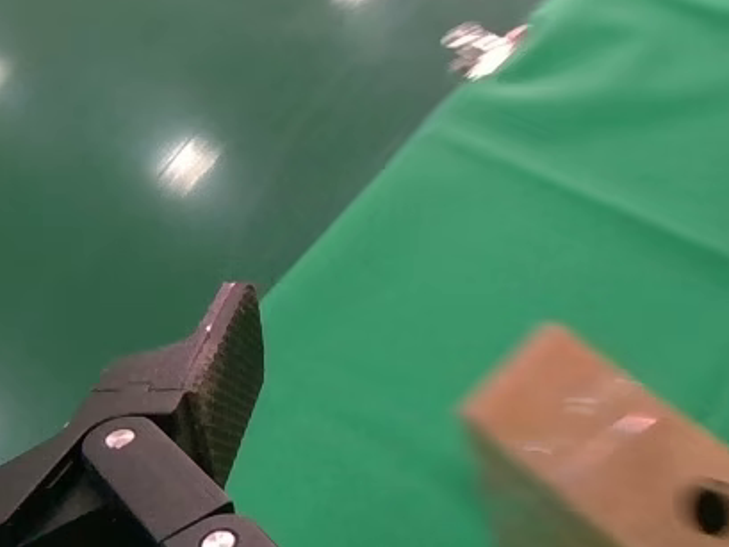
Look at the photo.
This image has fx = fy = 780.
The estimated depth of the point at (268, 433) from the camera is 53.5 centimeters.
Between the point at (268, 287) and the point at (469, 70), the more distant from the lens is the point at (469, 70).
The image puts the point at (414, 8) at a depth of 74.4 centimeters.
